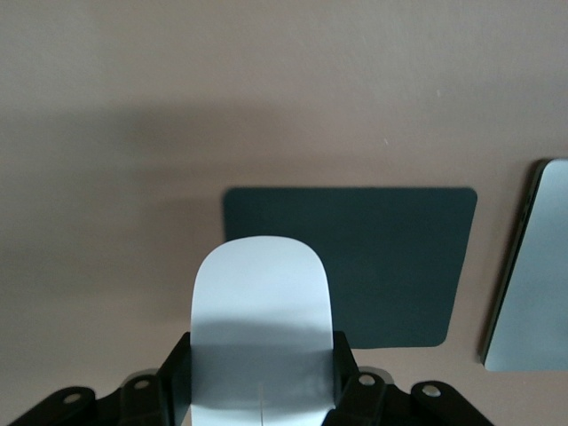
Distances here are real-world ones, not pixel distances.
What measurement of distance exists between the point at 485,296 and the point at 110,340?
0.355 metres

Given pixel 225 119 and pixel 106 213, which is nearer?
pixel 225 119

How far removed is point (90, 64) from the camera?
232 mm

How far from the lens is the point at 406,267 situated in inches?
11.97

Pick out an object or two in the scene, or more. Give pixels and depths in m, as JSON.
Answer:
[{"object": "mouse", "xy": [262, 324], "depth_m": 0.136}]

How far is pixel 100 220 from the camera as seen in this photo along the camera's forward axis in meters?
0.275

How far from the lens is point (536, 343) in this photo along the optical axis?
13.39 inches

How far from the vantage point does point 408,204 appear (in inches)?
11.07

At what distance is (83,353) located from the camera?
1.070 feet

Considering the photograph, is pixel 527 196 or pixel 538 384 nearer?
pixel 527 196

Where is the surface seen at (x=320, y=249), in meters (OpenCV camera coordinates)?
(0.029, 0.028, 0.294)

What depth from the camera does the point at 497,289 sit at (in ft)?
1.044

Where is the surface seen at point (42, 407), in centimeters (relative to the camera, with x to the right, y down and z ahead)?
(-7.2, 5.6, 10.1)

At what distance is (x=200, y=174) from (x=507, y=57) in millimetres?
237

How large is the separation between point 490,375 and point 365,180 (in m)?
0.265

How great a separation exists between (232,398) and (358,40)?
226 millimetres

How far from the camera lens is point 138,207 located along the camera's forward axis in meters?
0.272
